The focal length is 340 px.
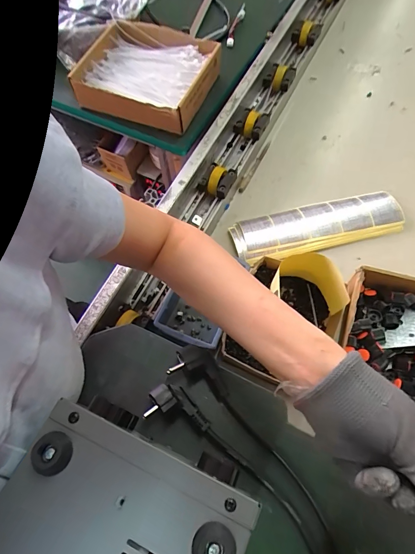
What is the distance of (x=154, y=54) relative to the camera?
643 millimetres

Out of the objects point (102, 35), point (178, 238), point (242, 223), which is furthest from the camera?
point (102, 35)

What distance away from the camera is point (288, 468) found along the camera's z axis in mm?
363

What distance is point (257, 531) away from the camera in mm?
343

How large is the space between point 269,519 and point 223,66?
71.2cm

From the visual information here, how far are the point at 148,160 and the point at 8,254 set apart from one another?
0.626m

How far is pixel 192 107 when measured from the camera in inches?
22.60

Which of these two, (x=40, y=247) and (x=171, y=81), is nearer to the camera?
(x=40, y=247)

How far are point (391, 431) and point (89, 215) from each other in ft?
0.878

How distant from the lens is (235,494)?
0.215 metres

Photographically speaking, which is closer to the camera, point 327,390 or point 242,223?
point 327,390

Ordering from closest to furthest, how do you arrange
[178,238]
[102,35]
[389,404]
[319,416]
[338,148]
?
[389,404] < [319,416] < [178,238] < [102,35] < [338,148]

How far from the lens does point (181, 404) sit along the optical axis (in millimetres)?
376

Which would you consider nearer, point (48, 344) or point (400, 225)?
point (48, 344)

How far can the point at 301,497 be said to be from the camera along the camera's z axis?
0.349 metres

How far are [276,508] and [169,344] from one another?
20.8 cm

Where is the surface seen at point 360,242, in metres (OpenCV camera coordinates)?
(0.262, -0.059, 0.585)

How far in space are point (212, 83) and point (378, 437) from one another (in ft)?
2.000

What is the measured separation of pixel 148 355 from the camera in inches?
16.60

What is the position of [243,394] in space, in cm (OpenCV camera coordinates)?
(4.2, 13.7, 39.6)

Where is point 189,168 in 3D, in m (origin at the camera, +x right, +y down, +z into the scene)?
(-0.030, -0.176, 0.551)

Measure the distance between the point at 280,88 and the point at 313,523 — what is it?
0.708m

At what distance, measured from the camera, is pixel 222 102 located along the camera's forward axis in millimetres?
633
